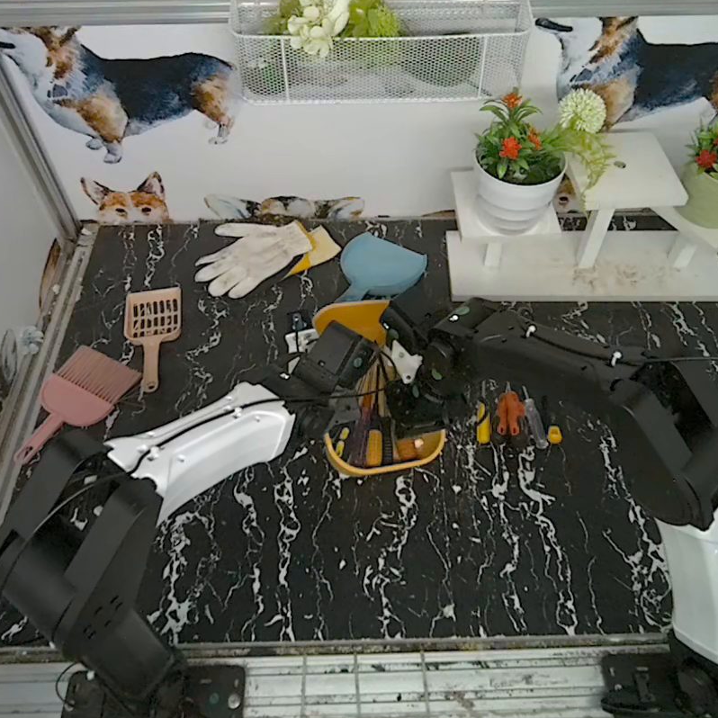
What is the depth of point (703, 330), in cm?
108.7
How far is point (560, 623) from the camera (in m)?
0.809
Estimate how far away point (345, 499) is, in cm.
90.8
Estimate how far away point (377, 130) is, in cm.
112.2
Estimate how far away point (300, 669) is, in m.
0.785
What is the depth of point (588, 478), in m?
0.923
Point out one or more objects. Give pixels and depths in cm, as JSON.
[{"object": "yellow cloth under glove", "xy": [321, 246], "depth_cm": 119.3}, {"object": "white work glove", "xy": [234, 269], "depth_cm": 113.9}, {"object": "blue plastic dustpan", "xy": [373, 264], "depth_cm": 118.4}, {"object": "brown plastic slotted scoop", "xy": [151, 318], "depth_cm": 110.5}, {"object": "white hydrangea flower sprig", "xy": [578, 139], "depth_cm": 91.7}, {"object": "white pot red flowers", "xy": [507, 206], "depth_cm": 94.6}]
